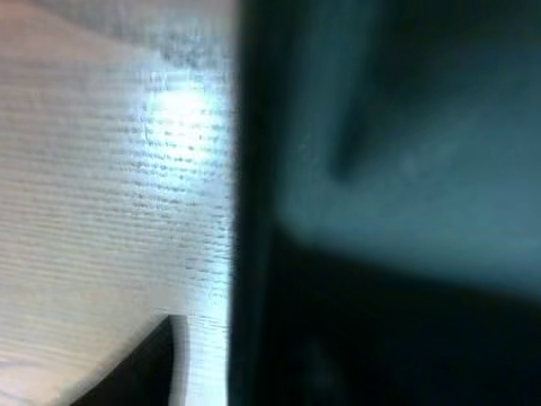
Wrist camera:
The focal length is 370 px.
How far is pixel (0, 196) from where the picture was taken?
Answer:
13.0 centimeters.
How far is pixel (112, 16) from where the picture was taken?
Answer:
8.9 centimeters.
How far is pixel (180, 35) from where the picture was taken?
Answer:
9.1 centimeters.
How far is pixel (287, 183) from where the picture was taken?
Answer:
11.1 centimeters.
How far is pixel (78, 257) from where the picture was taken?
Answer:
14.6 centimeters.
How far is pixel (482, 157) from where the picture was taken?
Answer:
9.8 centimeters.
